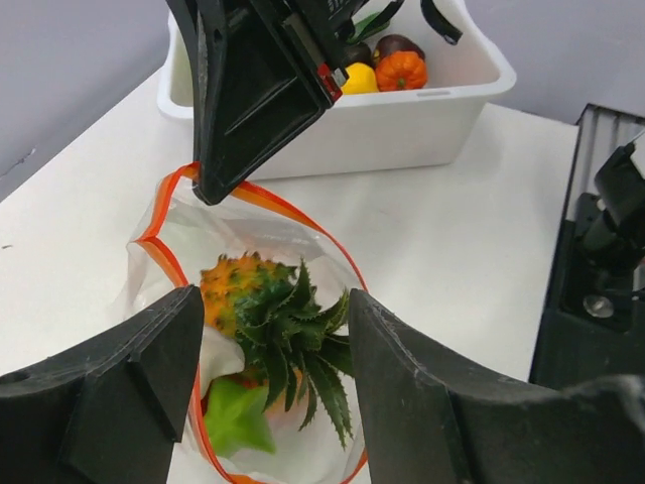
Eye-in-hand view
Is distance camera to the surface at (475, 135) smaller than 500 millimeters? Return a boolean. False
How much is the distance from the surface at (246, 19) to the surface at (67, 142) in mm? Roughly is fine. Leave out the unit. 575
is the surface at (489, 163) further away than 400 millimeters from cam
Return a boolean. True
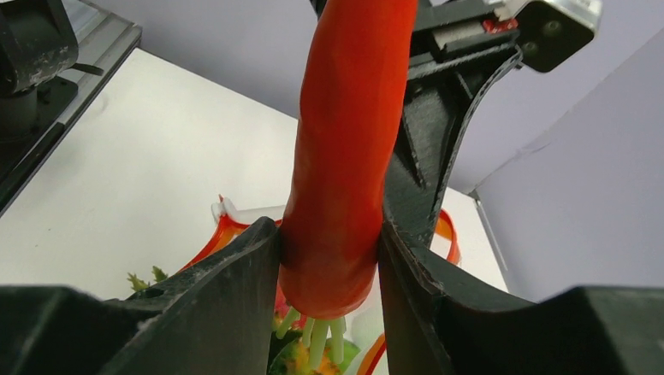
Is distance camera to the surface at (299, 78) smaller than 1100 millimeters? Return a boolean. True
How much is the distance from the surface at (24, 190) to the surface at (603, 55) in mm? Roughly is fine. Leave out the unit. 842
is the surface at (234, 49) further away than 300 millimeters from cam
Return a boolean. True
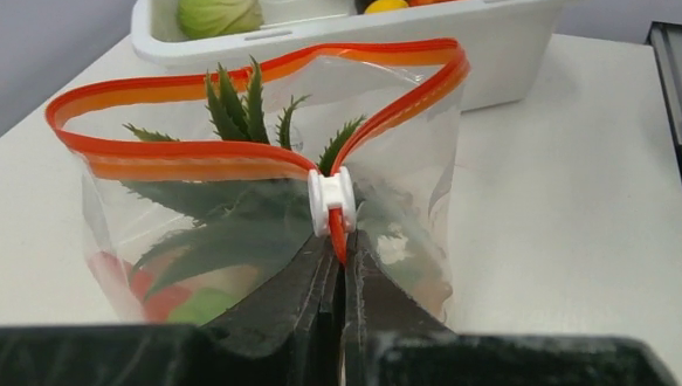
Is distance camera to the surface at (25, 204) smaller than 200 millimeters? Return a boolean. False
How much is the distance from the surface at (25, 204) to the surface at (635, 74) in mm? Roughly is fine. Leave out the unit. 691
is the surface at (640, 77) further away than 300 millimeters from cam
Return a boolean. True
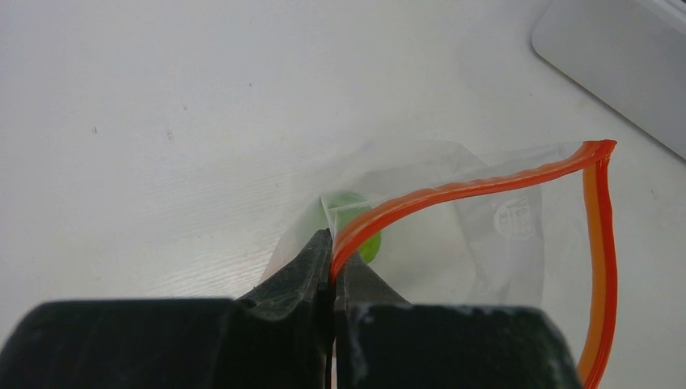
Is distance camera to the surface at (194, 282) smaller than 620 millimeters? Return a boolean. True
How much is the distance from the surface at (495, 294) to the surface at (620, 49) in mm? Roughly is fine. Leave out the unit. 304
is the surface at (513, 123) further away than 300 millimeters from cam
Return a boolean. True
